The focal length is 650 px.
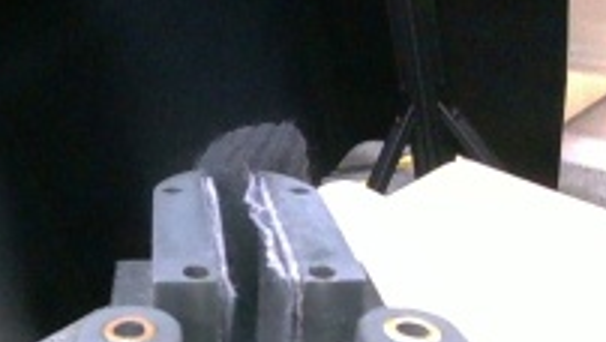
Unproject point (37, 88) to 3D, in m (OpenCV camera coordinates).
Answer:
(-0.532, -0.168, 1.242)

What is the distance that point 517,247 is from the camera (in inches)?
24.91

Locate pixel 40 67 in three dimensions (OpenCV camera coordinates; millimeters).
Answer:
(-523, -209, 1235)

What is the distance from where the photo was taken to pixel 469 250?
53.6 cm

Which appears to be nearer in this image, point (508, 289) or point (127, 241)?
point (508, 289)

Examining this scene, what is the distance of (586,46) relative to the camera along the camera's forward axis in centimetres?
177.2

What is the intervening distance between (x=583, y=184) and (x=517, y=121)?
13.53 inches

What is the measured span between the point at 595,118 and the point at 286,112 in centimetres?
96.5

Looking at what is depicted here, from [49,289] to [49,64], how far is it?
1.658ft

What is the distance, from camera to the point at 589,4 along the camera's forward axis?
5.605 ft

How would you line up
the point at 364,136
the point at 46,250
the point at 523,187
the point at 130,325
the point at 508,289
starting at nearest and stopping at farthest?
the point at 130,325 < the point at 508,289 < the point at 523,187 < the point at 46,250 < the point at 364,136

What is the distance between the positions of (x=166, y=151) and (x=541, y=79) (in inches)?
31.93

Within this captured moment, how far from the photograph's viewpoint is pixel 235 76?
4.987ft

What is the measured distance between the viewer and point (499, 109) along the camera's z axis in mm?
1616

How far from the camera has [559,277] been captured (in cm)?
59.0

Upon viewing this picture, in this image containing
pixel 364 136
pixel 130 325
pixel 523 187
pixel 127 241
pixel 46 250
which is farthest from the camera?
pixel 364 136

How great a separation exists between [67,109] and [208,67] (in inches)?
13.38

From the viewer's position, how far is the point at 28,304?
136.0 cm

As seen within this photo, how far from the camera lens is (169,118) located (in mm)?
1446

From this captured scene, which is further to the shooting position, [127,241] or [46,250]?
[127,241]

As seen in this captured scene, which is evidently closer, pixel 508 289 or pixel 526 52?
pixel 508 289

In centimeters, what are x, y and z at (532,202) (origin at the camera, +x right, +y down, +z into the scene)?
(21.6, 3.1, 68.6)

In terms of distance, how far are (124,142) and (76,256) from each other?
0.919 feet
